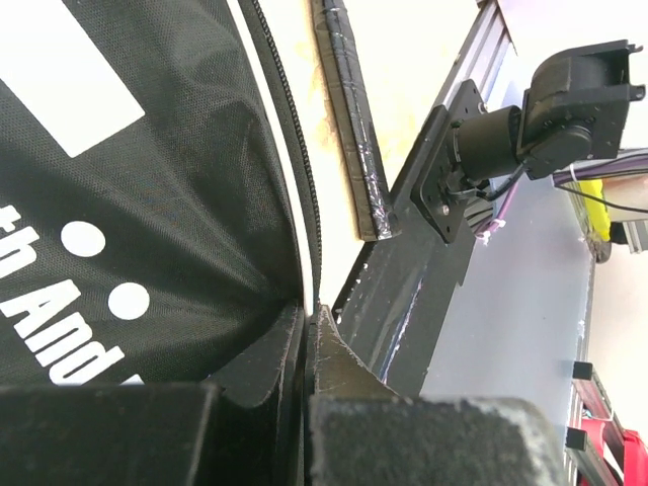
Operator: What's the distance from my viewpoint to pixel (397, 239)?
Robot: 32.5 cm
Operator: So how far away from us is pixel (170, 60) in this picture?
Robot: 11.7 cm
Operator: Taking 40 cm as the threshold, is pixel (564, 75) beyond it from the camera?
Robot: no
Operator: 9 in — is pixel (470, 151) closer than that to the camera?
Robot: no
